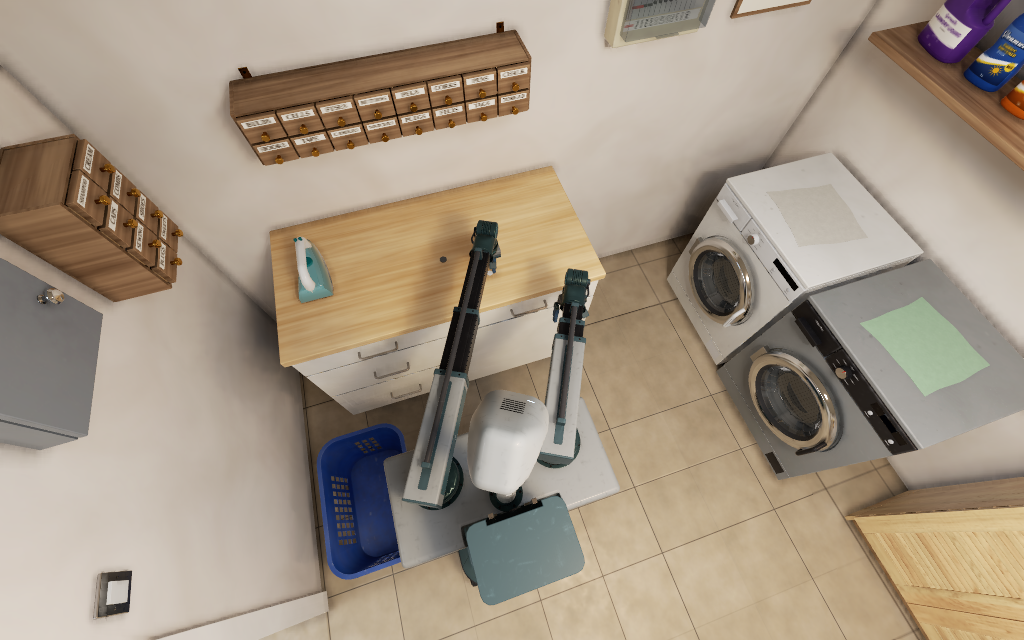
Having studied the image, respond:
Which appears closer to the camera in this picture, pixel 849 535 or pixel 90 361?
pixel 90 361

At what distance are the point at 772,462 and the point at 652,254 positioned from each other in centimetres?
135.0

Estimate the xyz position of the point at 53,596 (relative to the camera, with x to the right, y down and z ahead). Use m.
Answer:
(-0.873, 0.527, 0.813)

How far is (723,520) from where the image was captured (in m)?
2.040

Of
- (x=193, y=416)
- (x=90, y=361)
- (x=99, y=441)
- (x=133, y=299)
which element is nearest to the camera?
(x=90, y=361)

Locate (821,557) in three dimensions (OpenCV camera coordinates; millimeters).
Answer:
(1431, 1098, 1972)

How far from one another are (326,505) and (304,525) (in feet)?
0.701

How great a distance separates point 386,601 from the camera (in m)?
1.883

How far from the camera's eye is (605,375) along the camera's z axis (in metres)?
2.370

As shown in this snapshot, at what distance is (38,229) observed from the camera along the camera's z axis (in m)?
0.923

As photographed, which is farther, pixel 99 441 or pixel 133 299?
pixel 133 299

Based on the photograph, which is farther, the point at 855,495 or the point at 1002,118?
the point at 855,495

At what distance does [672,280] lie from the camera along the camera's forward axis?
2581 millimetres

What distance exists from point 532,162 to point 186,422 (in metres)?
1.572

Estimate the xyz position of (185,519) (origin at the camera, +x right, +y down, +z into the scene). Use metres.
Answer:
(-0.923, 0.564, 1.206)

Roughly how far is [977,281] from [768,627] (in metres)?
1.630

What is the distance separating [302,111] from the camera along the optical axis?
3.864ft

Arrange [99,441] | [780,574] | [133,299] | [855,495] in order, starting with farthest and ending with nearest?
1. [855,495]
2. [780,574]
3. [133,299]
4. [99,441]

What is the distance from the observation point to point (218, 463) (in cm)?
142.6

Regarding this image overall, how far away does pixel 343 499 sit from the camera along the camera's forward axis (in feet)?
6.469

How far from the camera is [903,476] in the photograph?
83.24 inches

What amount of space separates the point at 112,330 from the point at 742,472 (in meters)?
2.547

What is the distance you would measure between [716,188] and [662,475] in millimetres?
1628
